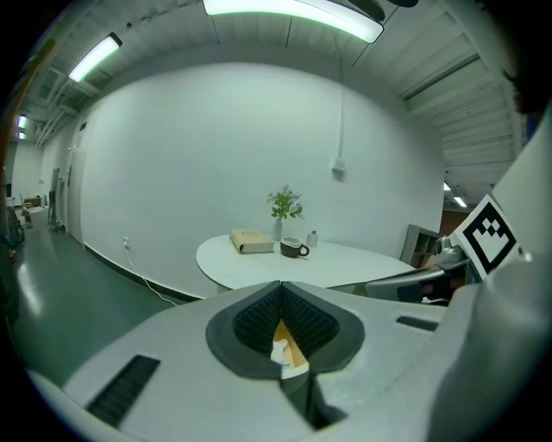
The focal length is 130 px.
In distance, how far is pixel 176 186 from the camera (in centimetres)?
79.9

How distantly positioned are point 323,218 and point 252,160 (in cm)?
65.7

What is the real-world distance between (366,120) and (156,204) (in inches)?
74.60

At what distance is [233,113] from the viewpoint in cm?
77.0

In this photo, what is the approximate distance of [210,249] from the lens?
1.563 ft

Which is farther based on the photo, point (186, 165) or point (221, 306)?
point (186, 165)

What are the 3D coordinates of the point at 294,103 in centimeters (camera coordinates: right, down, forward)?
(12.6, -88.6, 80.0)

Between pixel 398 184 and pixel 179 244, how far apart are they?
198.1 centimetres

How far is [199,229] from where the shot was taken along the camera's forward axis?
0.857m

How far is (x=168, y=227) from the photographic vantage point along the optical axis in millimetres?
830

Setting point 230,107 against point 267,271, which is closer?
point 267,271

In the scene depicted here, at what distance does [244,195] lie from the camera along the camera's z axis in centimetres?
85.7

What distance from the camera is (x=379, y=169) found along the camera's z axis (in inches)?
36.54

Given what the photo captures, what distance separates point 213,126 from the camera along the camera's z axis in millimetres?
769

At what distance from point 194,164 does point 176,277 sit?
36.77 inches

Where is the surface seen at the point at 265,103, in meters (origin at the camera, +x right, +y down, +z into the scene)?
(-0.095, -0.864, 0.781)

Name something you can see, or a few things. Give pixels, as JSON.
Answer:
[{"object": "drawer", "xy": [295, 352]}]
